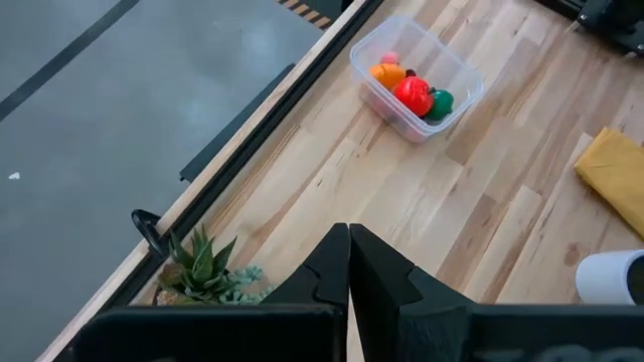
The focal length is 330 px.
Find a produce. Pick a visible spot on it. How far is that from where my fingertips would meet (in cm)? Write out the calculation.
Where the fingertips would meet: pixel (354, 240), depth ≈ 11.0 cm
Produce: pixel (413, 95), depth ≈ 47.9 cm
Ahead = object depth - fingertip depth = 47.9 - 11.0 = 36.9 cm
Right of the fingertips ≈ 12.1 cm
Down from the fingertips ≈ -15.0 cm
Straight-line distance = √(ahead² + right² + down²) = √(36.9² + 12.1² + (-15.0)²) = 41.6 cm
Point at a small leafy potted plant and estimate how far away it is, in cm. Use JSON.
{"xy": [197, 282], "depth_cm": 35.8}
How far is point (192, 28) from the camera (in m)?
1.651
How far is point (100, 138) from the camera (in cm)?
145.2
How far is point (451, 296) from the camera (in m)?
0.062
